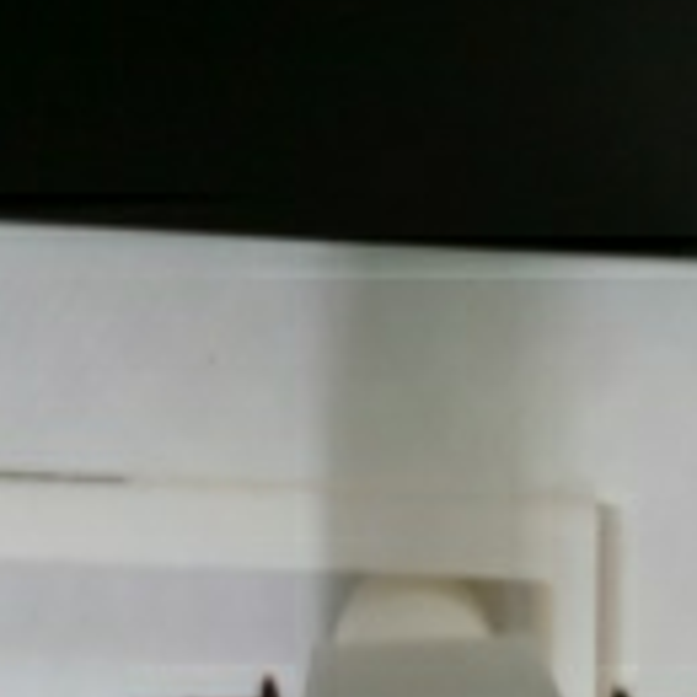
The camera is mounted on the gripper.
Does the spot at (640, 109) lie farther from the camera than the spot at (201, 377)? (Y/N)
Y
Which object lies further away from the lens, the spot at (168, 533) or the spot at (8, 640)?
the spot at (8, 640)
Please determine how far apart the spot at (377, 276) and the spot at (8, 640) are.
0.077 m
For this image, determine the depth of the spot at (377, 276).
0.122 m
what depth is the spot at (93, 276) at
0.124 m
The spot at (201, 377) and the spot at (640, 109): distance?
0.080 m
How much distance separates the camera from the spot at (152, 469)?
0.124 m
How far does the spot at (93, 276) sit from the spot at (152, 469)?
0.018 m
